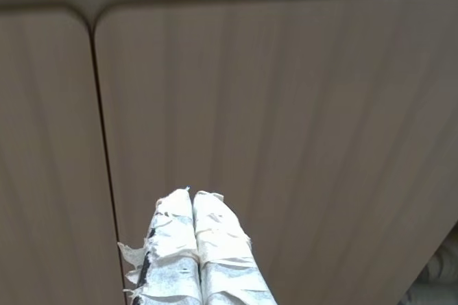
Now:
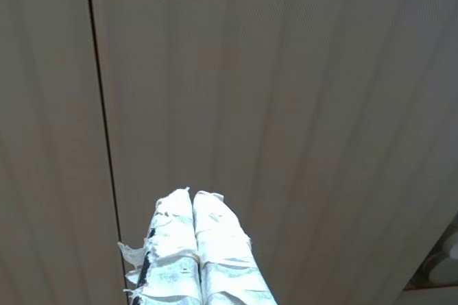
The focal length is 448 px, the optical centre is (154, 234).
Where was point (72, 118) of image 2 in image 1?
[104, 297]
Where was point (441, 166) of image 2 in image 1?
out of view
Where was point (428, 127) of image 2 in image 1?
[345, 291]
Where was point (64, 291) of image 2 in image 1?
out of view
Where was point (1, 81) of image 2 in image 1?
[60, 283]
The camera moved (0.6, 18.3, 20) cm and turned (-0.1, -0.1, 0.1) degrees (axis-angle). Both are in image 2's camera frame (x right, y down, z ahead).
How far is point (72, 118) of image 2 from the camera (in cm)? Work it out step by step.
Same point in image 1: (104, 297)
Lens distortion: small
Without the rotation = (104, 297) rotated by (0.1, 0.1, -0.1) degrees = (105, 296)
Shift in y = 296 - 118 = 178 px
Pixels from centre = 296 - 234 = 62 px
Depth = (focal length * move down - pixels from centre * move ahead) / shift = (448 * 18.3 - 62 * 20) / 178 = (8198.4 - 1240) / 178 = 6958.4 / 178 = 39.1 cm
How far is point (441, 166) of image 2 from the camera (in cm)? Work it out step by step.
Same point in image 1: out of view, so can't triangulate
Depth ≈ 47.3 cm
